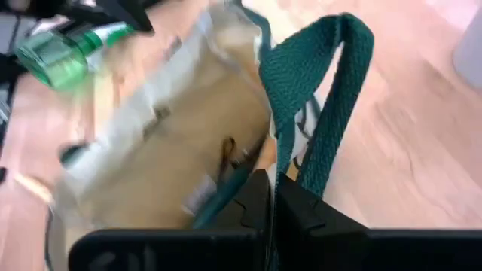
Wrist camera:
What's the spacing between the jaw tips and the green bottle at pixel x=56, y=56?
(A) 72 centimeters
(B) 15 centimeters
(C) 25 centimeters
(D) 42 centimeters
D

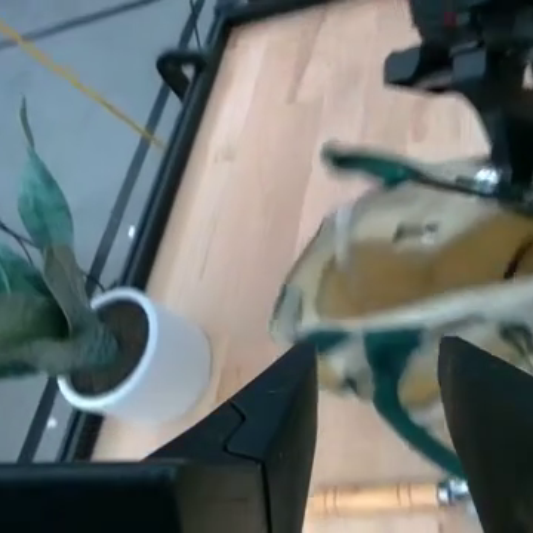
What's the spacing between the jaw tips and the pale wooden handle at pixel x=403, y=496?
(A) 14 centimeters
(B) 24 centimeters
B

